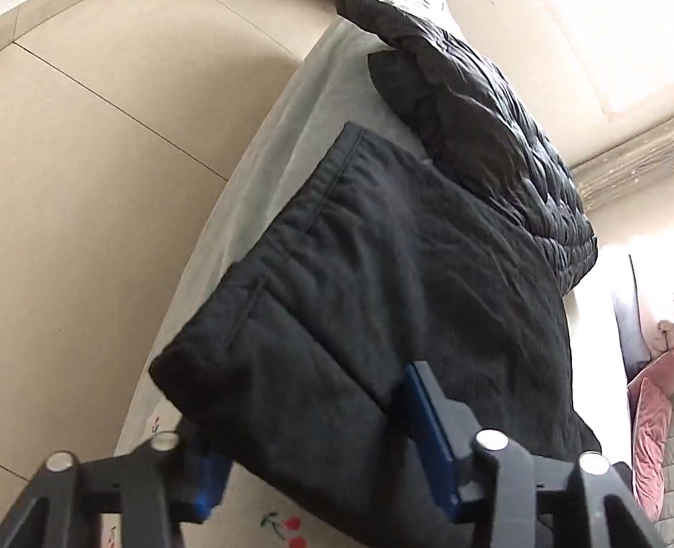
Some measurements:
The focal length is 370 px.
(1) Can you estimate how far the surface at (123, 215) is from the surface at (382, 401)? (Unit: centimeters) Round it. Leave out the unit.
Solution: 56
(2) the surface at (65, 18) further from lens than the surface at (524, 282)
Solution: yes
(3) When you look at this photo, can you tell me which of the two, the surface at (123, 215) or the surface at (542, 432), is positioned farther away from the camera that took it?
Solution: surface at (123, 215)
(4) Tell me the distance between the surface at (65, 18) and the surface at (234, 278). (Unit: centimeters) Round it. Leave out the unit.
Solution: 87
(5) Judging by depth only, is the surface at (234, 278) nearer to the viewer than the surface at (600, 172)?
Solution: yes
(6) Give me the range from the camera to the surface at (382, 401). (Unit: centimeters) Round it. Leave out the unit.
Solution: 10
